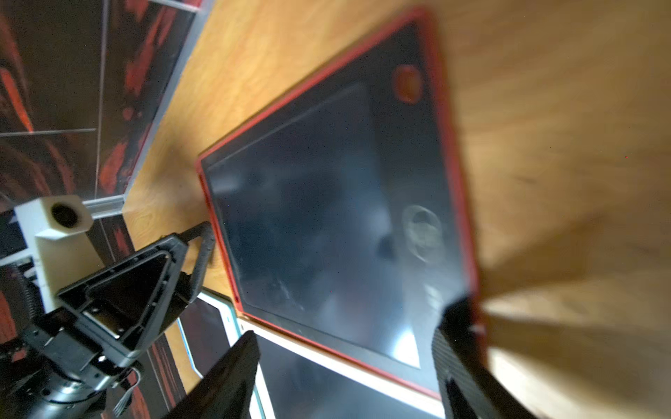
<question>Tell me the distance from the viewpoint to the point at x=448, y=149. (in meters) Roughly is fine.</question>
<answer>0.08 m.</answer>
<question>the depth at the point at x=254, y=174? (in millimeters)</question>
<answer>158 mm.</answer>
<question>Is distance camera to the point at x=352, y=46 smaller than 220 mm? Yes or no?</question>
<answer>Yes.</answer>
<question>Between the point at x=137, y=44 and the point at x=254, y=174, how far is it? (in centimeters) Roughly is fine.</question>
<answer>18 cm.</answer>
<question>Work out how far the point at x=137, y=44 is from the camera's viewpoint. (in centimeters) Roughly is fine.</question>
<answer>22 cm.</answer>
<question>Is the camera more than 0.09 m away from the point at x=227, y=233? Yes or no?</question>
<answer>Yes.</answer>
